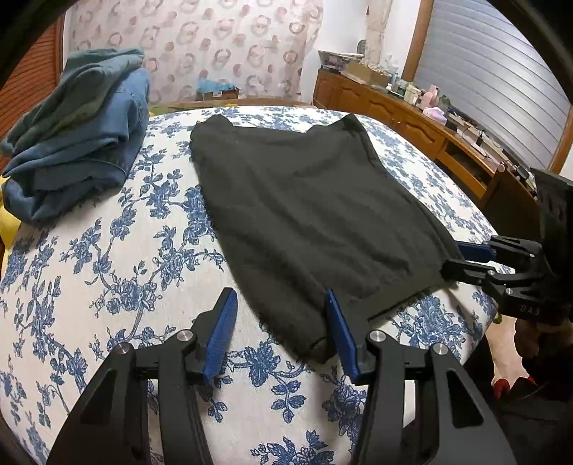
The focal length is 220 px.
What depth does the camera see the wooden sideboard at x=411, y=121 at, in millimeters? It's 1087 millimeters away.
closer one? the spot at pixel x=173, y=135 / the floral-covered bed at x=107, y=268 It's the floral-covered bed at x=107, y=268.
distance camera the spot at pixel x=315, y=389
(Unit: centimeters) That's 9.7 centimeters.
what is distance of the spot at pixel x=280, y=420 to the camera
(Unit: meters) 0.084 meters from the camera.
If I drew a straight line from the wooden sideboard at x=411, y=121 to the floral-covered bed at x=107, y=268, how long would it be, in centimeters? Close to 157.5 centimeters.
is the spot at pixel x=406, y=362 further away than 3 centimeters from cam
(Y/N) Y
